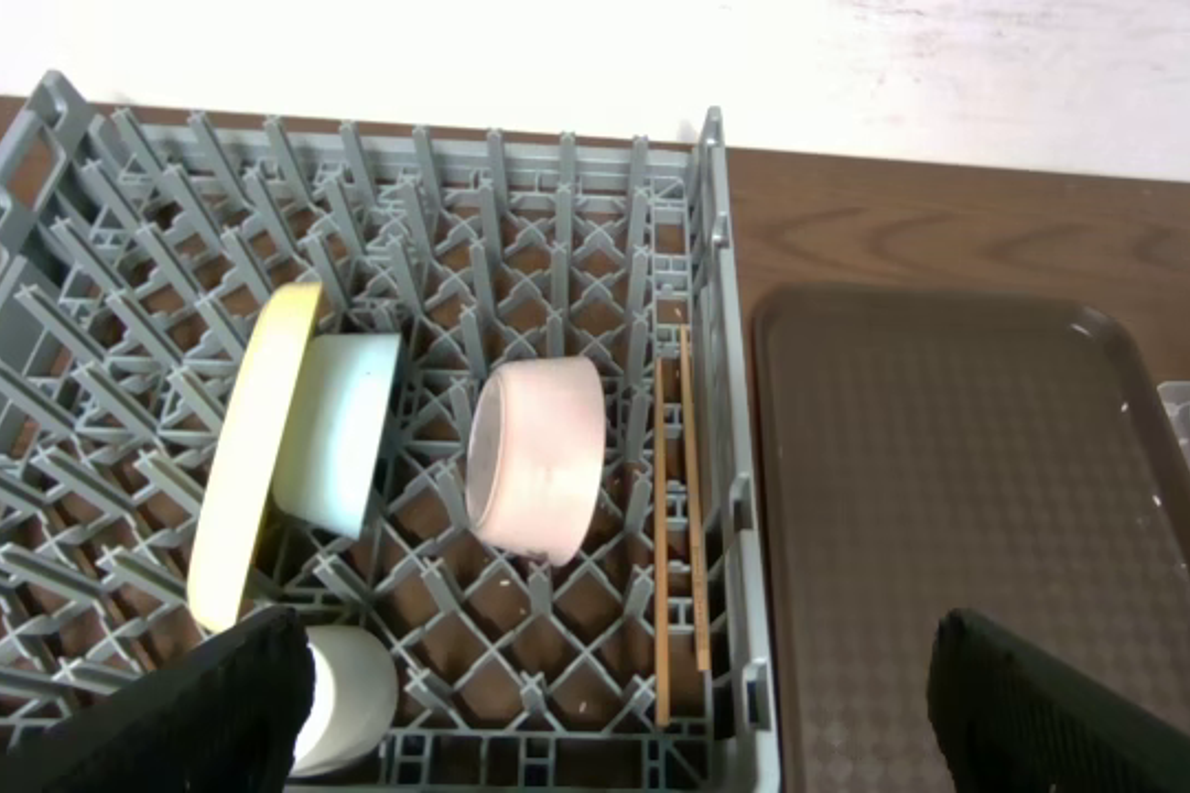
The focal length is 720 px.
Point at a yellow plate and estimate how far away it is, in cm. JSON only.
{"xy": [261, 399], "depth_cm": 29.3}
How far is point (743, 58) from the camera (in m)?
0.576
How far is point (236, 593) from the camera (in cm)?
29.5
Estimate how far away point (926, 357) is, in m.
0.543
